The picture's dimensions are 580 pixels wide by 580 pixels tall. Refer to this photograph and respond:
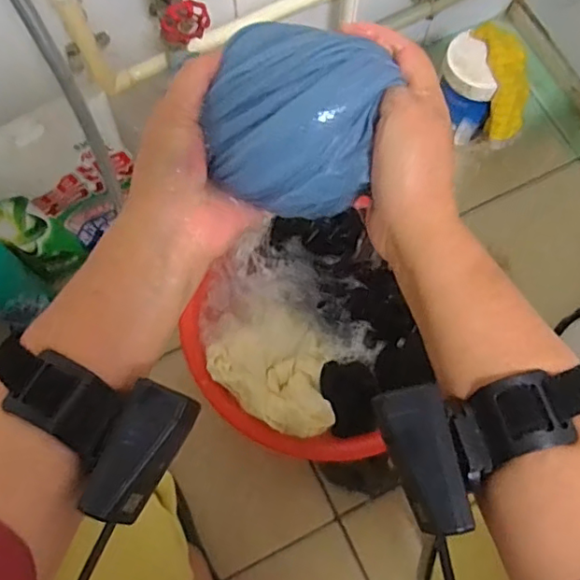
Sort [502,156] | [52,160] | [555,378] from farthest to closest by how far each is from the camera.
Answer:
[502,156]
[52,160]
[555,378]

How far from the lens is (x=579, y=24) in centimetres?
87.4

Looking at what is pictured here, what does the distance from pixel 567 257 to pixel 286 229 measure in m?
0.44

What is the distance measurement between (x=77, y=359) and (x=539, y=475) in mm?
234

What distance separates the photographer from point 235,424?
710 millimetres

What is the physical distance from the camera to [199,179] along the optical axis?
338mm

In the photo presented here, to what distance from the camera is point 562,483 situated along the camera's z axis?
9.70 inches

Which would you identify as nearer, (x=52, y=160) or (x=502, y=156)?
(x=52, y=160)

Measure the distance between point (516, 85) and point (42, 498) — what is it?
2.527 feet

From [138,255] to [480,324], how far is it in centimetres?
19.1

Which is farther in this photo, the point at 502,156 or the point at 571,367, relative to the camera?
the point at 502,156

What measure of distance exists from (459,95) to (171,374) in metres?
0.58

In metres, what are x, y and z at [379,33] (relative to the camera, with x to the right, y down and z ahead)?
(0.056, -0.159, 0.348)

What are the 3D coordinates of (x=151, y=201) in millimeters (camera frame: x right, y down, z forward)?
(-80, -52, 329)

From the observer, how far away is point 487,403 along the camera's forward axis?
27.2 cm

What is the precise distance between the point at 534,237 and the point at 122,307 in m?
0.75

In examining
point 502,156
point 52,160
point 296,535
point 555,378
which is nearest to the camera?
point 555,378

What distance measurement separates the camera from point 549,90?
0.96m

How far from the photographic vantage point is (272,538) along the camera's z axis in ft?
2.56

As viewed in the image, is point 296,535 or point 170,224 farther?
point 296,535

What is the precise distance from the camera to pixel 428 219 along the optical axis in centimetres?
30.4

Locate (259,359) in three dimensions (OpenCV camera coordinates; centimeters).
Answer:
(-4.0, 8.9, 73.8)

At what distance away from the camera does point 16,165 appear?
2.253ft
